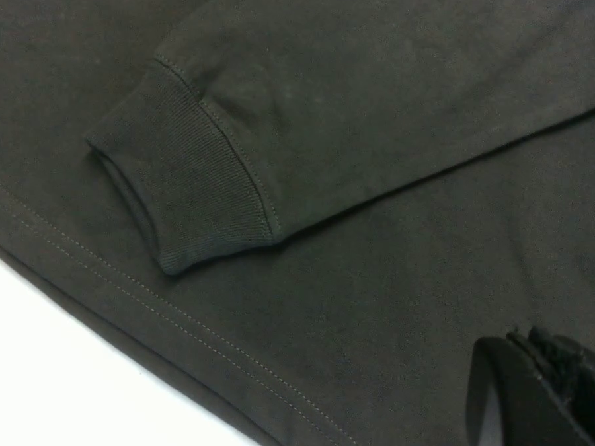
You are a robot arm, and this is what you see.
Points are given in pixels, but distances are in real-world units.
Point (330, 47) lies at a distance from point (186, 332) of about 154 mm.
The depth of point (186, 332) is 274 mm.
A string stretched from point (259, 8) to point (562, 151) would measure 163 mm.
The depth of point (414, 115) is 289 mm.
